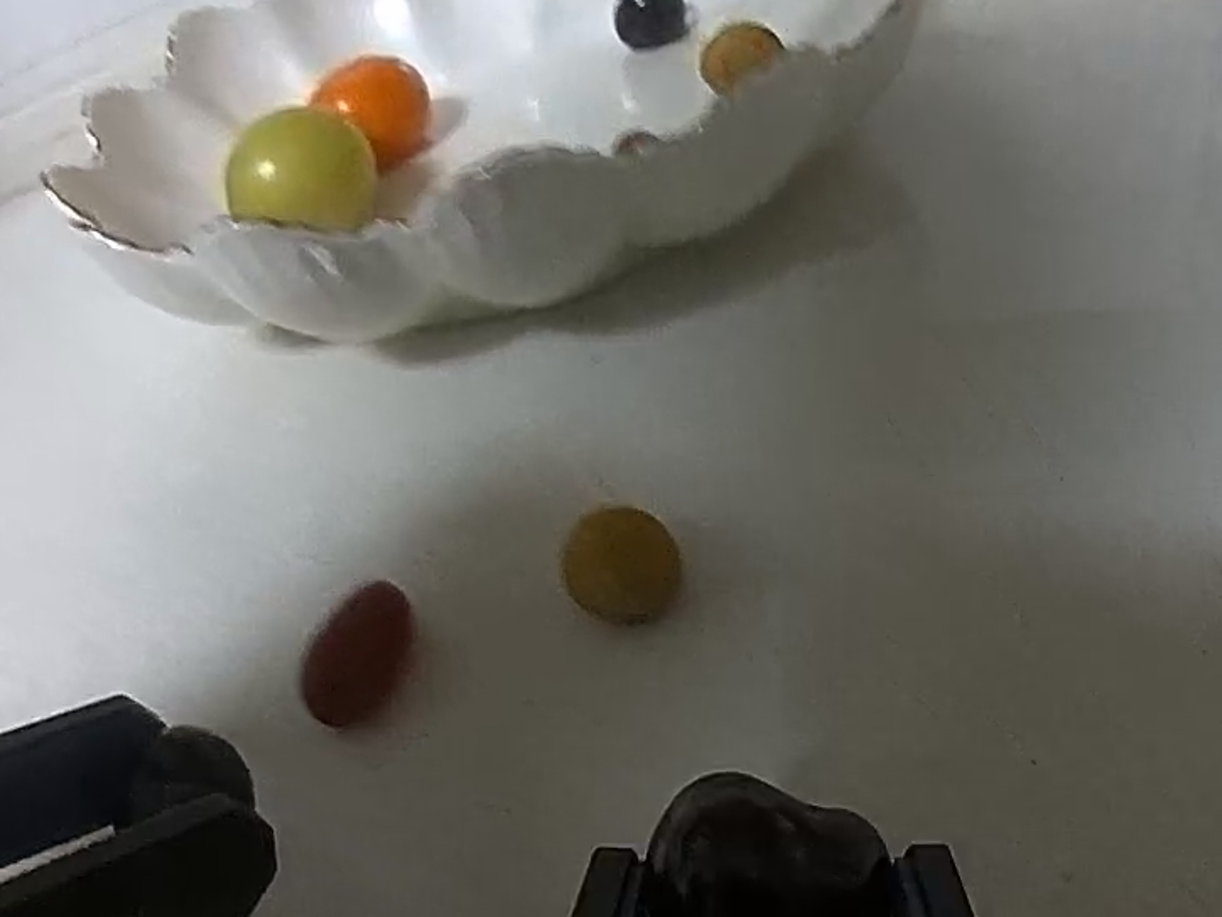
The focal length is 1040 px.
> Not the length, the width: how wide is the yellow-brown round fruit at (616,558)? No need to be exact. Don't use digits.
One inch
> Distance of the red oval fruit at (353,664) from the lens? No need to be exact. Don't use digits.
Eight inches
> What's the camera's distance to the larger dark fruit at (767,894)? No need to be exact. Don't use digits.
Four inches
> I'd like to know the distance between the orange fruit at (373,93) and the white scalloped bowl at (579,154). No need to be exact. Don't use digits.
Seven inches
